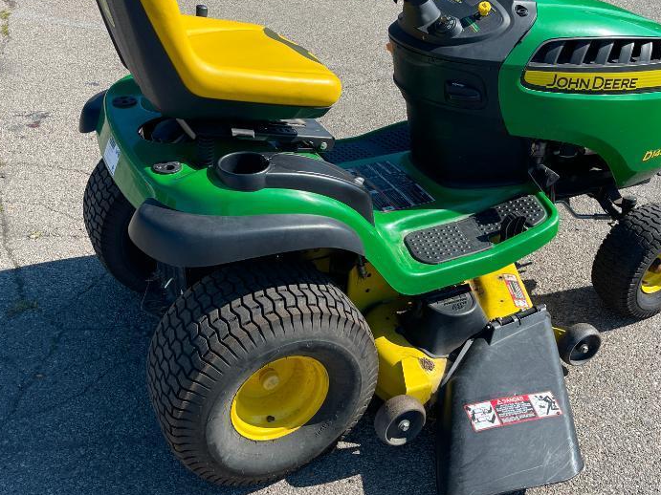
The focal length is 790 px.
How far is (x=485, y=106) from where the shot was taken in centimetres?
266

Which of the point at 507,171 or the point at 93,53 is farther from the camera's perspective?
the point at 93,53

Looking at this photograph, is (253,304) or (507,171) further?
(507,171)

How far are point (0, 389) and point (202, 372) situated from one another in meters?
1.13

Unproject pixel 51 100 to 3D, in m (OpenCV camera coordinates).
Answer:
(-1.74, -0.92, 4.93)

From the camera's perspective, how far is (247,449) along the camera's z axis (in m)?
2.40

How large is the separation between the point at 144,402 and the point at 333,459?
2.32 ft

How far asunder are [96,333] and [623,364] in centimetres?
204

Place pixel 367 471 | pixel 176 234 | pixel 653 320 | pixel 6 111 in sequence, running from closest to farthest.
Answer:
1. pixel 176 234
2. pixel 367 471
3. pixel 653 320
4. pixel 6 111

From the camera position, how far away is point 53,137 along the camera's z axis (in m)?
4.52

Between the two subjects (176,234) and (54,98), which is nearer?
(176,234)

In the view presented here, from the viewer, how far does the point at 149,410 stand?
2785 mm

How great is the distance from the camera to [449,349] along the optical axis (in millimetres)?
2651

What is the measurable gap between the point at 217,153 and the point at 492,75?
0.96 meters

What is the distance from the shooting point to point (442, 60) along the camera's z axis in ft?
8.66

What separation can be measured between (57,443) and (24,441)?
0.37ft

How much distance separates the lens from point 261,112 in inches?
91.1

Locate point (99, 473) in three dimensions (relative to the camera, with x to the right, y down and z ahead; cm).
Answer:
(-73, 72, 256)

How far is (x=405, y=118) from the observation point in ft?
15.3

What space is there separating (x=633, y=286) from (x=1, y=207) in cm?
294

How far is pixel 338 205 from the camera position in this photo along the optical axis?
2.27 metres

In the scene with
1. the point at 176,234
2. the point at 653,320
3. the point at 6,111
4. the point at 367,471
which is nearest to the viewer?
the point at 176,234

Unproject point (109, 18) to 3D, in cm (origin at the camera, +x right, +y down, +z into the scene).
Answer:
(-64, -67, 229)
